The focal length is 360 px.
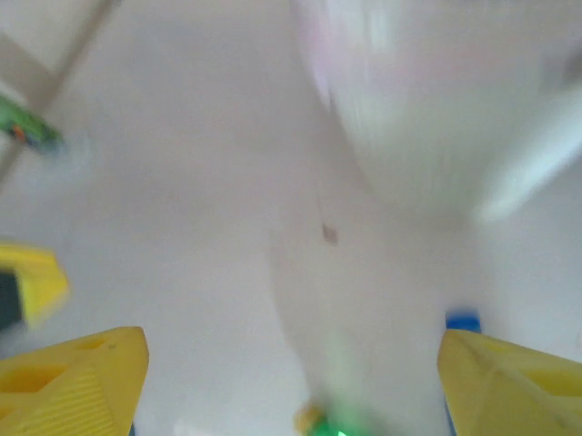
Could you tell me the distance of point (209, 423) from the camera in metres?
0.383

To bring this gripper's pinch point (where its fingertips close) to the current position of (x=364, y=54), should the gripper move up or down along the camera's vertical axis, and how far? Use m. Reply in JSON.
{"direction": "up", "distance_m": 0.118}

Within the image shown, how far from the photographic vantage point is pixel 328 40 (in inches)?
7.54

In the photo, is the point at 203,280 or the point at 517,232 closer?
the point at 517,232

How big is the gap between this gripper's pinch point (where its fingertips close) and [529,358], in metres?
0.053

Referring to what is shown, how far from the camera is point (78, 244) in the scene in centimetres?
51.6

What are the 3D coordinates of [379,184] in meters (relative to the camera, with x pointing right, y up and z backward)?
(0.095, 0.035, -0.377)

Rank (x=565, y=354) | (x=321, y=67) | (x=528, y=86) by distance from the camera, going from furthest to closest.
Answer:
(x=565, y=354) → (x=321, y=67) → (x=528, y=86)

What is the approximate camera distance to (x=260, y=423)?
370 millimetres

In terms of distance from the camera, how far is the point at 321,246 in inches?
16.45

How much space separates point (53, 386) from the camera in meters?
0.063

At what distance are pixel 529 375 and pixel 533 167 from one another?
246mm

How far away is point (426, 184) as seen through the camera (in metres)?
0.309

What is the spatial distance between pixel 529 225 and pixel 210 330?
0.366 meters

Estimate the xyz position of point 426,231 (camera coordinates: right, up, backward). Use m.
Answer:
(0.150, -0.014, -0.392)

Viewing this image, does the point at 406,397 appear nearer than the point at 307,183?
Yes

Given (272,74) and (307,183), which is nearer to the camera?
(307,183)

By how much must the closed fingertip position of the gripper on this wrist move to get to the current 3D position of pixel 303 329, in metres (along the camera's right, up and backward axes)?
(0.014, -0.088, -0.297)

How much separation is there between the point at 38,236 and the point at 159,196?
0.694 ft

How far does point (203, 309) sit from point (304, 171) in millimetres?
212

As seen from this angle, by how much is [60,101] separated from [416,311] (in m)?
0.684

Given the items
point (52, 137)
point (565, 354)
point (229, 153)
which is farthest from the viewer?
point (52, 137)

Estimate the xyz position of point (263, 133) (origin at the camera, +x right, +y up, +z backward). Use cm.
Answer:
(-3.6, 11.8, -49.7)

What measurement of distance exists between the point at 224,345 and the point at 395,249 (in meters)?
0.222

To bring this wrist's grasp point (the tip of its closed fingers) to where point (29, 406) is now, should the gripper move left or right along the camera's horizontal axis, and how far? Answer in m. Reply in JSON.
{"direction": "left", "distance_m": 0.043}

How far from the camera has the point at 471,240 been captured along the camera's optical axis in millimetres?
376

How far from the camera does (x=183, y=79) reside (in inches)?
22.72
